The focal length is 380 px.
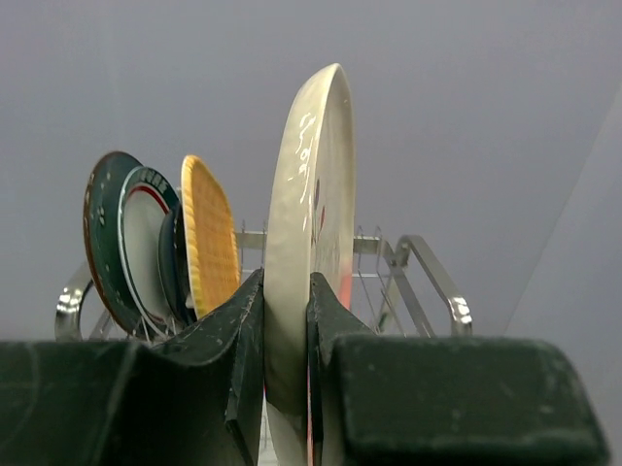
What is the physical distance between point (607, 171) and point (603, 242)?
0.12m

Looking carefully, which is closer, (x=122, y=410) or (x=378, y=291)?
(x=122, y=410)

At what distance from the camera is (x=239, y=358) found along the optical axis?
0.07m

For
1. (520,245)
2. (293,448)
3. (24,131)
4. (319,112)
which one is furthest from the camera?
(520,245)

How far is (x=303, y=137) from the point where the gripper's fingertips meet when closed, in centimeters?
5.4

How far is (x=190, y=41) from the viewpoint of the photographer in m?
0.55

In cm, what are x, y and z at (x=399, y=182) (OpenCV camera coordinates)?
(17.2, -9.8, 68.4)

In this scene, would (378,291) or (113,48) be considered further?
(378,291)

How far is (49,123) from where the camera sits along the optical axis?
0.58 metres

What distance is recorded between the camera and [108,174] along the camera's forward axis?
1.237 feet

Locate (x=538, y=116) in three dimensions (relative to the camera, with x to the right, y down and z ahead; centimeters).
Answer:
(40.0, -20.6, 64.3)

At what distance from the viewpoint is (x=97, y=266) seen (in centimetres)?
33.4

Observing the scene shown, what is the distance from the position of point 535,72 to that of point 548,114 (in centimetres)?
8.0

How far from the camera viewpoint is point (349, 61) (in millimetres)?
577

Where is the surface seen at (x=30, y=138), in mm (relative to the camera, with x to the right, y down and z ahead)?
(-426, -154, 588)

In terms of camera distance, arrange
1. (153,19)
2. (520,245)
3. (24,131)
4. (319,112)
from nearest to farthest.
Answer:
(319,112), (153,19), (24,131), (520,245)

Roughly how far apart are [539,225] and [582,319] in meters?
0.19

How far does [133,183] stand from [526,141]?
0.64 meters

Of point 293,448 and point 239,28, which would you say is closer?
point 293,448

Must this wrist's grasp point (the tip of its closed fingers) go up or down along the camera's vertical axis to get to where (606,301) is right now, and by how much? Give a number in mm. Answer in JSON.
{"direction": "down", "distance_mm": 94}

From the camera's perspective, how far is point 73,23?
0.53 m

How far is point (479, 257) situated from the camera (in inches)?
30.90

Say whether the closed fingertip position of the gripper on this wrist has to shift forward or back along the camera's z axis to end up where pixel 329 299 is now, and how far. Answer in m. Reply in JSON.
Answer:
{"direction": "back", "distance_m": 0.040}

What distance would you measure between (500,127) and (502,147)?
0.04 meters

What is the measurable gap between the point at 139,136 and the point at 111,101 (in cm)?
6.3

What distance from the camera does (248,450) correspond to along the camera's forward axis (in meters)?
0.08

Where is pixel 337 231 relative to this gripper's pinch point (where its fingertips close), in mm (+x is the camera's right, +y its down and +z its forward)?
(27, -20, 91)
